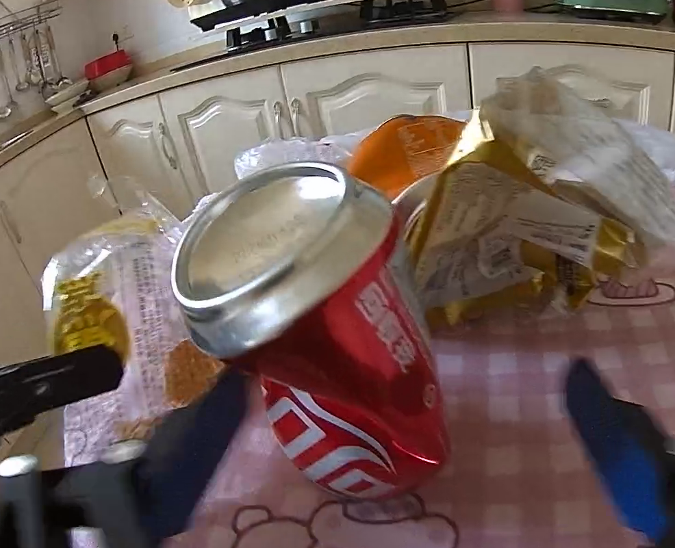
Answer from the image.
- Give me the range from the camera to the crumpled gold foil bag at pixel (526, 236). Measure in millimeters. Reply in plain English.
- Roughly 124 millimetres.
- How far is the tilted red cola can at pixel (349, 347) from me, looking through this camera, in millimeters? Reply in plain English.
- About 84 millimetres from the camera.
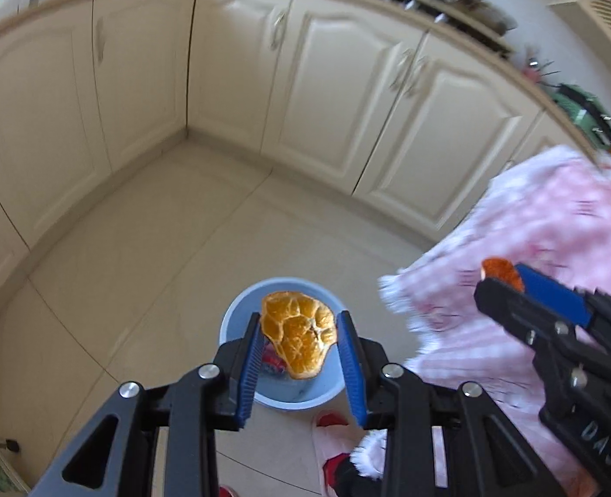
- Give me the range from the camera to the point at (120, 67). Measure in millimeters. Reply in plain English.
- Roughly 557 millimetres.
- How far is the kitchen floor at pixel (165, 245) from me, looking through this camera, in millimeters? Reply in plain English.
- About 775 millimetres from the camera.
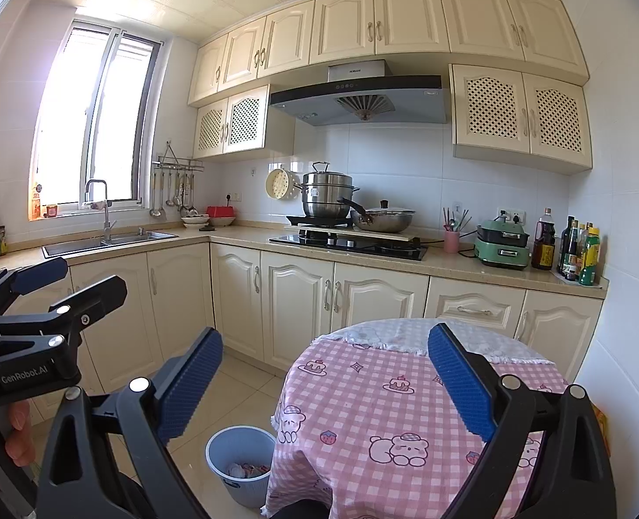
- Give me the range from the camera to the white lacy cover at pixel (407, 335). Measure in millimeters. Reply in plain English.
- Roughly 601 millimetres.
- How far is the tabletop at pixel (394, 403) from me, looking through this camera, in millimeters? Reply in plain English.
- About 374 millimetres from the camera.
